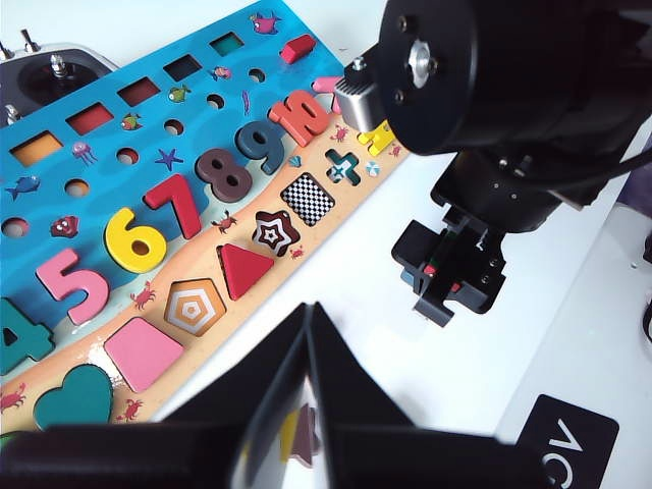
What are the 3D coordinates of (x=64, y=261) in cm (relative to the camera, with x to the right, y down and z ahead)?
(-15.9, 0.9, 27.4)

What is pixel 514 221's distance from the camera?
21.8cm

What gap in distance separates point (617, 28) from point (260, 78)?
280 millimetres

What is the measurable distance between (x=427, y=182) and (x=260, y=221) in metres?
0.162

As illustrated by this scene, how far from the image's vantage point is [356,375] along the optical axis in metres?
0.081

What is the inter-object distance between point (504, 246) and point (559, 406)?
0.129 m

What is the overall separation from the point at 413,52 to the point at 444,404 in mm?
231

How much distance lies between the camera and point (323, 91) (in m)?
0.389

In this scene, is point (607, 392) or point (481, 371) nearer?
point (481, 371)

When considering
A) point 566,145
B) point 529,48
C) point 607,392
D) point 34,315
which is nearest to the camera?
point 529,48

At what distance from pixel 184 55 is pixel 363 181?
16.9 cm

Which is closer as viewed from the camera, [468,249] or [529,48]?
[529,48]

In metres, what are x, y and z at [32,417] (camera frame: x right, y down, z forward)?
(-0.165, 0.094, 0.253)

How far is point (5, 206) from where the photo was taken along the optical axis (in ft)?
0.898

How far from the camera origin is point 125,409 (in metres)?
0.268

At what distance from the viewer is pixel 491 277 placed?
227 millimetres

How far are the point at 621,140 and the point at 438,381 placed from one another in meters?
0.191

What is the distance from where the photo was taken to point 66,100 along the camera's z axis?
0.307 metres

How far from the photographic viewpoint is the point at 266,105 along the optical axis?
0.366 meters

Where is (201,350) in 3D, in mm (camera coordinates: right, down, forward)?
(-84, 66, 291)

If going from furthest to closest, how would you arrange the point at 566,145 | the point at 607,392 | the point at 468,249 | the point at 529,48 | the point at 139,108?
the point at 607,392 > the point at 139,108 > the point at 468,249 > the point at 566,145 > the point at 529,48

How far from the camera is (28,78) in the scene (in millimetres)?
322

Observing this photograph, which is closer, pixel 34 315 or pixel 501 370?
pixel 34 315
